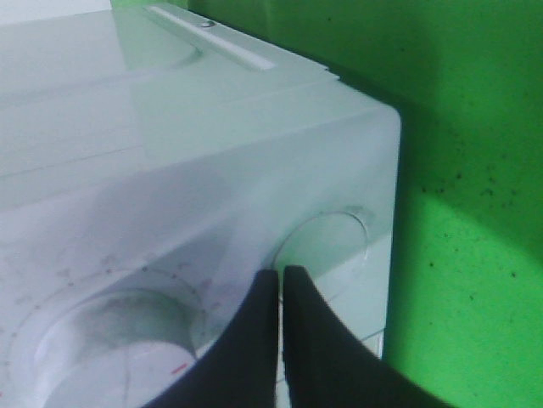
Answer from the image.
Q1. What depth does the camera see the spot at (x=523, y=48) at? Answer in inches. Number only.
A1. 4.1

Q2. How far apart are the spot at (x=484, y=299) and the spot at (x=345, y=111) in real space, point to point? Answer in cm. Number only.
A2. 7.3

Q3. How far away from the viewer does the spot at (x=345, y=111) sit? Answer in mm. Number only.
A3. 124

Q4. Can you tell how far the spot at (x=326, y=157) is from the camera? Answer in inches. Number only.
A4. 4.6

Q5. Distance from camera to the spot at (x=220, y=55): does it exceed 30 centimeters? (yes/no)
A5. no

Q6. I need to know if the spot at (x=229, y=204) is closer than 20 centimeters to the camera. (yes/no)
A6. yes

